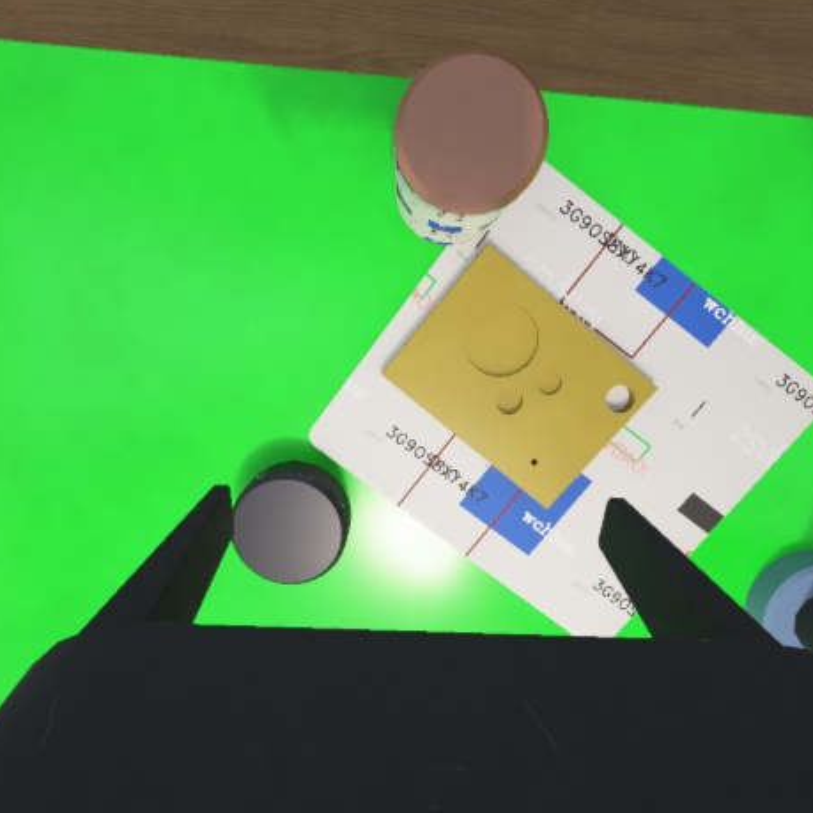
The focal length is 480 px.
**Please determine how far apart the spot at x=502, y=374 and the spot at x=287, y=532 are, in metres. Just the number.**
0.19

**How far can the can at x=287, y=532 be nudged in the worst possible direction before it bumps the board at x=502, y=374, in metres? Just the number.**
0.08

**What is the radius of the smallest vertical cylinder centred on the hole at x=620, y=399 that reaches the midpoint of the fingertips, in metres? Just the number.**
0.15

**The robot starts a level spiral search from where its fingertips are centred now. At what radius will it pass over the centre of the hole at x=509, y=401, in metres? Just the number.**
0.07

